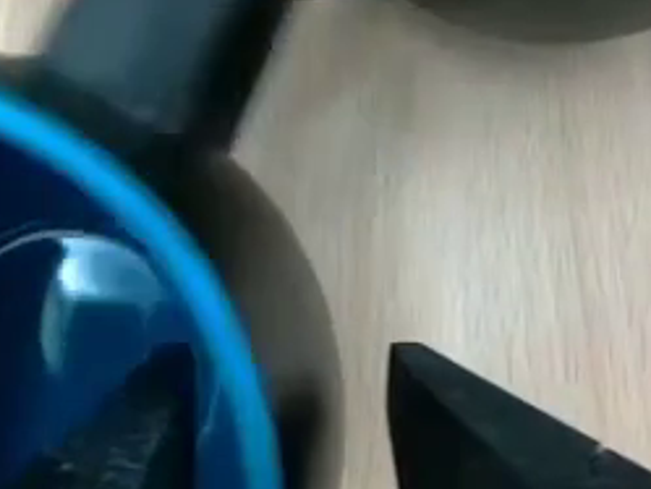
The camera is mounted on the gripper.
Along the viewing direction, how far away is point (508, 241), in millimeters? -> Its depth is about 190 millimeters.
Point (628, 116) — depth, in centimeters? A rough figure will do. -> Maybe 19 centimeters.
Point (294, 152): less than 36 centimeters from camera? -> Yes.
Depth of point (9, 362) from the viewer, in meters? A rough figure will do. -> Somewhere near 0.14 meters.
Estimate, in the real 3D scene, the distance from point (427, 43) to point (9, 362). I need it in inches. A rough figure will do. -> Just about 5 inches.
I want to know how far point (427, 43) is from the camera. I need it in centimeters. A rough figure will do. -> I'd estimate 20 centimeters.
